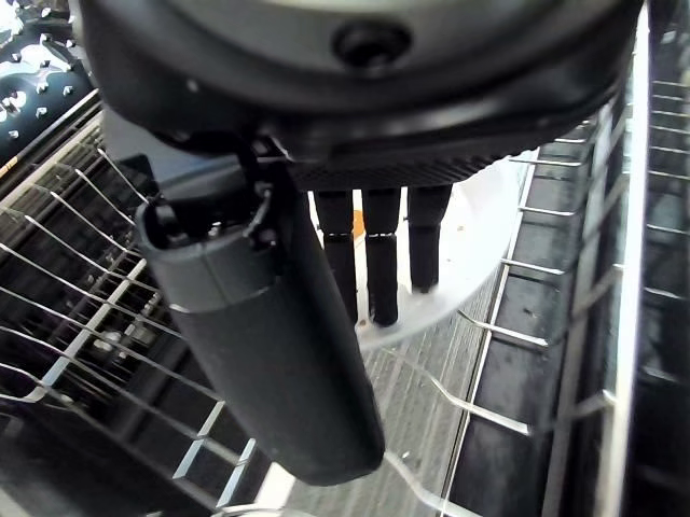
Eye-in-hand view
Given the point at (279,234) and the point at (381,329), the farther one from the lens is the point at (381,329).
The point at (654,343) sits 5.5 inches from the camera.
Of the point at (353,115) and the point at (609,491), the shallower in depth is the point at (353,115).
